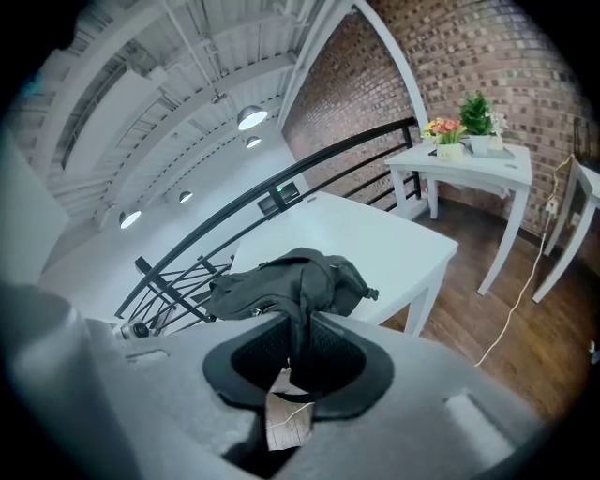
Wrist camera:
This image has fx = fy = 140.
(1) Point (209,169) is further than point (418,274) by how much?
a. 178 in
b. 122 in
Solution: a
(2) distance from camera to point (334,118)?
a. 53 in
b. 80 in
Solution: b
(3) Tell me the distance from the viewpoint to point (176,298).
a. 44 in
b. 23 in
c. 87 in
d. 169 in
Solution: a
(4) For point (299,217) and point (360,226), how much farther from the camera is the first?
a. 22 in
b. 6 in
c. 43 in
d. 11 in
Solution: d
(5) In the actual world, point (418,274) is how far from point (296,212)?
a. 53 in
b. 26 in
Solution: b
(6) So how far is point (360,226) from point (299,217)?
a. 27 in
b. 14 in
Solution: b
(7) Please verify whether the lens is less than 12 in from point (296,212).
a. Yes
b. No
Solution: b
